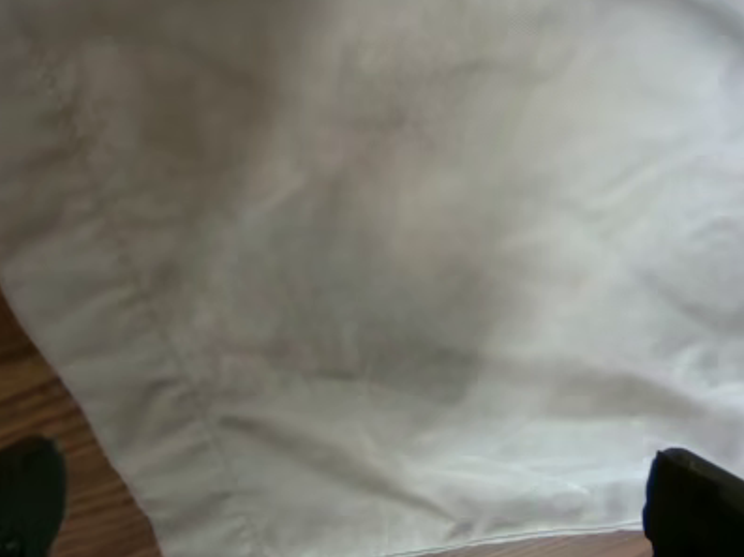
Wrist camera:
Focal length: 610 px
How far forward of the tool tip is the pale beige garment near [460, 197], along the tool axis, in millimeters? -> about 80 mm
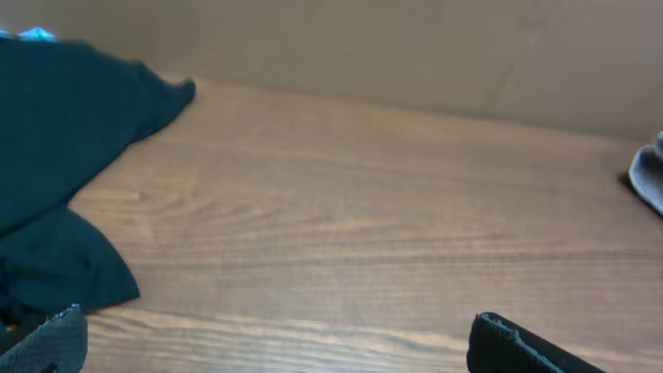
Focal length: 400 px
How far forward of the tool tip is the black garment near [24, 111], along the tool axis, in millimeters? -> about 329 mm
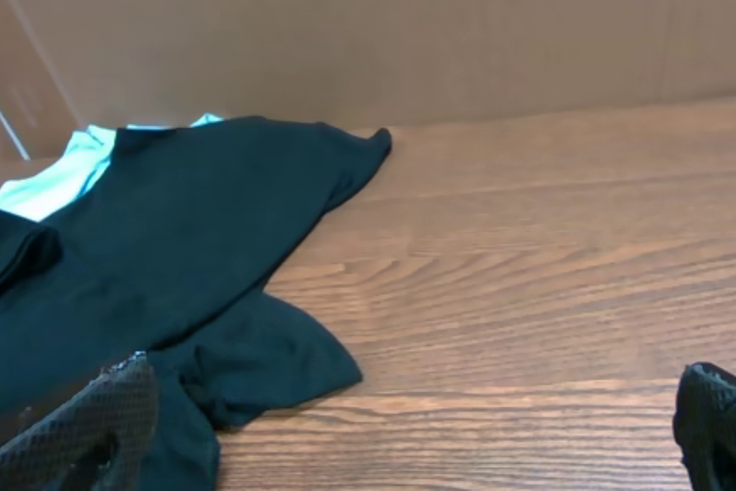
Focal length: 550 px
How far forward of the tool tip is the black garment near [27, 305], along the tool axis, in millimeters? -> about 192 mm
